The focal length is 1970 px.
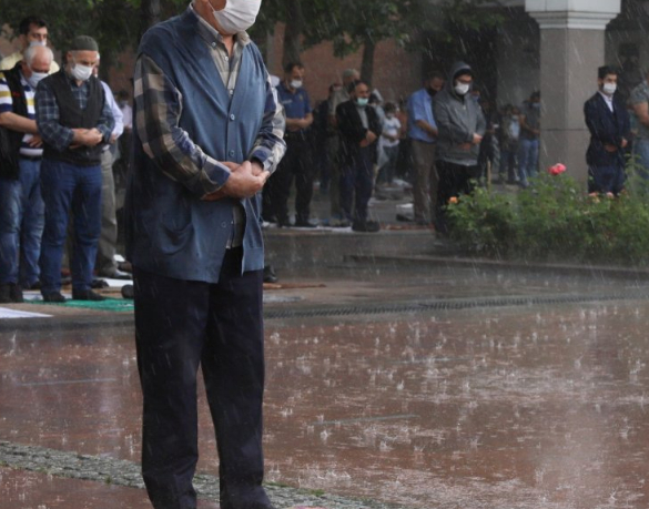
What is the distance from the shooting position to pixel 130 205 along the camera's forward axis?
6626 mm

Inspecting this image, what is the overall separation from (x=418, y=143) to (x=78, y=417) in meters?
15.8

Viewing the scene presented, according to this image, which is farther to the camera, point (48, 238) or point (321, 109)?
point (321, 109)

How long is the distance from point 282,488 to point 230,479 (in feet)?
2.40

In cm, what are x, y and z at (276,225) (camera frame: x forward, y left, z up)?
(2604, 63, 38)

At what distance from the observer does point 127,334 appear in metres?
12.9

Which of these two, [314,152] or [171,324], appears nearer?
[171,324]

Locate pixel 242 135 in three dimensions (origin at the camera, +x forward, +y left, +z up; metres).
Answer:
(6.67, 0.28, 0.40)

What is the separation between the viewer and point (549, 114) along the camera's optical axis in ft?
73.1

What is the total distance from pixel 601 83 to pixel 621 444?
1284 cm

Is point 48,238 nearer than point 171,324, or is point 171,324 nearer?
point 171,324

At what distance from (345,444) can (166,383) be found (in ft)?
6.72

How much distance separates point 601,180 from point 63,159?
8006 mm

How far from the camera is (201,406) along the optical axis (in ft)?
32.1

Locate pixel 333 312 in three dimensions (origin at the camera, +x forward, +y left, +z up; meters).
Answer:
(14.49, -0.07, -0.42)

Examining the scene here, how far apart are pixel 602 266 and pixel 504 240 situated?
1.79 meters

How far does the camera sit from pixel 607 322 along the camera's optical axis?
1382 centimetres

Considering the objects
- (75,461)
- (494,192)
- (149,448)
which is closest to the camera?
(149,448)

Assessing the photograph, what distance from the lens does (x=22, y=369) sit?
11.0 metres

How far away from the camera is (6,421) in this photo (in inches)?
355

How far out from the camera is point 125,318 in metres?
13.6

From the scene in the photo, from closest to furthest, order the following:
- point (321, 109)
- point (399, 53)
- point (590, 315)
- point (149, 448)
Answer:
point (149, 448) → point (590, 315) → point (321, 109) → point (399, 53)

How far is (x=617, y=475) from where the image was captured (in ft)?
25.1
